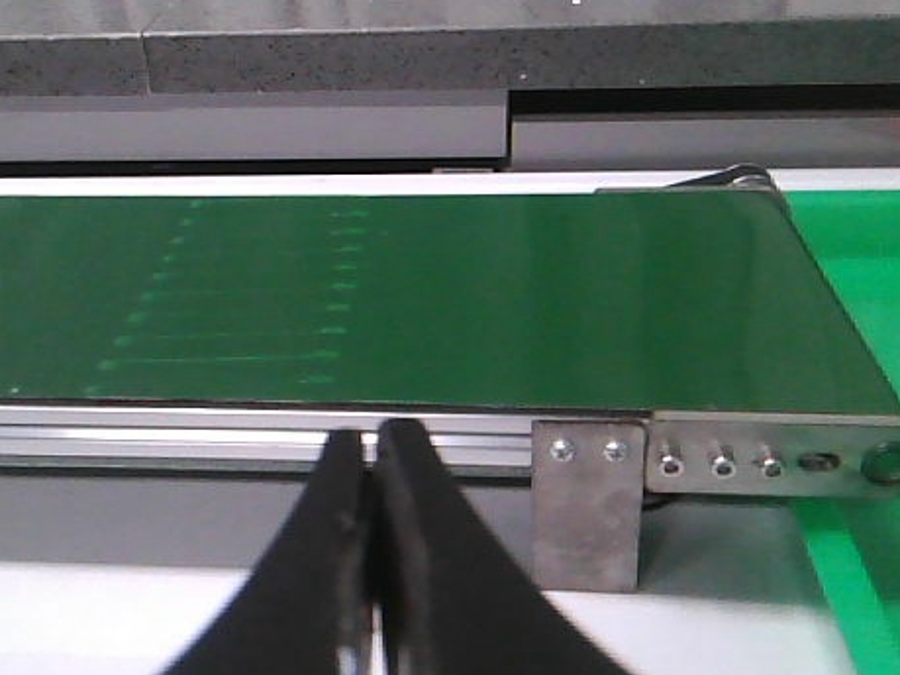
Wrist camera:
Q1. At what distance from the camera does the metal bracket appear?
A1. 29.4 cm

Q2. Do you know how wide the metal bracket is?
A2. 3.3 cm

